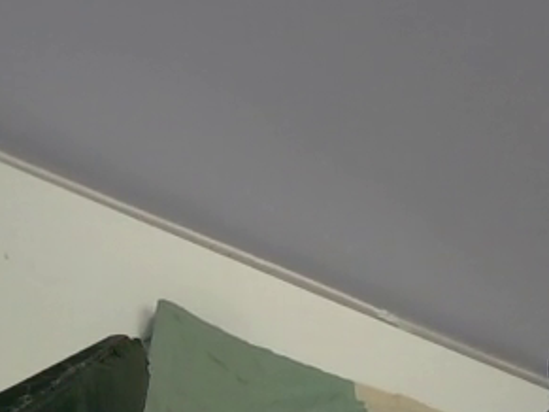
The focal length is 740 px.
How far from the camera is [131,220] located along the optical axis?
30.82 inches

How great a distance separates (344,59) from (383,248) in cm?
23.1

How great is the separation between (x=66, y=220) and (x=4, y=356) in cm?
19.5

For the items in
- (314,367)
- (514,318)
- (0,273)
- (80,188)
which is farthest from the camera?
(514,318)

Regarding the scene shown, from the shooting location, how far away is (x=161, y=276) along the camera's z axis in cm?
72.8

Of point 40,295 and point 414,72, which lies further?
point 414,72

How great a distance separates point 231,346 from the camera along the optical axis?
0.681m

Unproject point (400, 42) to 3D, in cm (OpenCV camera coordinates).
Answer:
(12.4, -15.8, 72.4)

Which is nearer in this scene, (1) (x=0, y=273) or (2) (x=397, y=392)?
(1) (x=0, y=273)

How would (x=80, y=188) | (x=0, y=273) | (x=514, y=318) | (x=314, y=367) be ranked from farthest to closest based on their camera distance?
(x=514, y=318), (x=80, y=188), (x=314, y=367), (x=0, y=273)

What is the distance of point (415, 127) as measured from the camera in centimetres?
77.0

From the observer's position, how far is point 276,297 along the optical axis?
79.6cm

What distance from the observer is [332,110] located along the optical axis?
0.761 meters

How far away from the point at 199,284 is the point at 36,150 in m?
0.212

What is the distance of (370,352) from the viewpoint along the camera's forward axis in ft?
2.613

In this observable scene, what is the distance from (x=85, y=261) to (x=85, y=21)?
0.720 ft

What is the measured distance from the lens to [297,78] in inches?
29.28

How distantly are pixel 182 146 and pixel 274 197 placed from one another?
4.38 inches

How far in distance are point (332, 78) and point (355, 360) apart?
29.1 centimetres

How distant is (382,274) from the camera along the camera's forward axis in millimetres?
869

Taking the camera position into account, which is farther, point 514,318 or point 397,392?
point 514,318

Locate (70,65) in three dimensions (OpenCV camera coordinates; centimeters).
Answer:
(-18.8, -13.0, 74.1)

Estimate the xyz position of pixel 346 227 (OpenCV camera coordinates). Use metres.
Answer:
(0.082, 0.025, 0.833)
